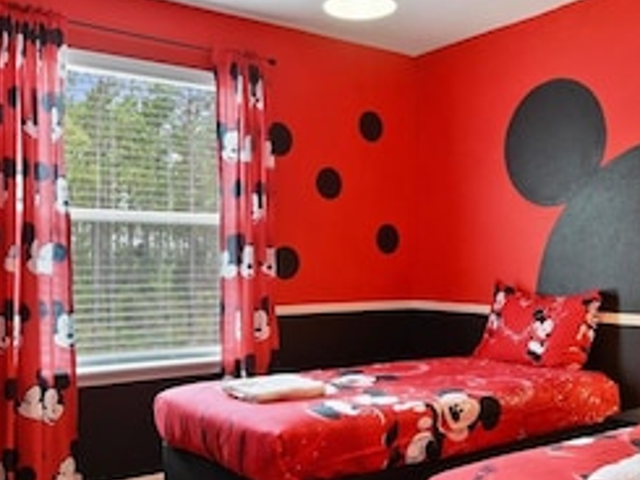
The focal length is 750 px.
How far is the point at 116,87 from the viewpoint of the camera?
4.19m

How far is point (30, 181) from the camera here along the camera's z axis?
3742 millimetres

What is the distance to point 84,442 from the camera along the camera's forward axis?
3.88 metres

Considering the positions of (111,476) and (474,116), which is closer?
(111,476)

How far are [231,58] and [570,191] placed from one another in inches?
82.1

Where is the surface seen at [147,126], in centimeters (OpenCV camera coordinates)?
(-95, -63, 428)

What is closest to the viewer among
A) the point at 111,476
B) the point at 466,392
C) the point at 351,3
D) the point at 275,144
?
the point at 351,3

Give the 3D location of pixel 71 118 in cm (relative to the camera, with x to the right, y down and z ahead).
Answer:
(-129, -63, 404)

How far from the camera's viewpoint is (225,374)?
4320mm

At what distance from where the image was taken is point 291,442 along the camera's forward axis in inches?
107

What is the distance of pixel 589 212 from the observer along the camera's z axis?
406cm

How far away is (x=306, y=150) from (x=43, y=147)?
162cm

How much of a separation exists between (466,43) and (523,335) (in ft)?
6.68

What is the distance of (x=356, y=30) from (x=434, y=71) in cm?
66

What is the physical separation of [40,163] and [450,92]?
2.65m

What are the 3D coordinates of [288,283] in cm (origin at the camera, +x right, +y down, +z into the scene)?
(-18, 27, 464)

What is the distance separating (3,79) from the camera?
3726mm

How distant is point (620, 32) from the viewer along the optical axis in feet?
12.9

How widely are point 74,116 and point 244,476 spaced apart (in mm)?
2198

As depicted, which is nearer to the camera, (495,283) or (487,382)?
(487,382)

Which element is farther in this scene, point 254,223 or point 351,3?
point 254,223

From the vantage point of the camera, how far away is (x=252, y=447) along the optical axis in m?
2.78

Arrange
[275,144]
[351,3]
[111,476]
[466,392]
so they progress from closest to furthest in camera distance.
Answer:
[351,3]
[466,392]
[111,476]
[275,144]
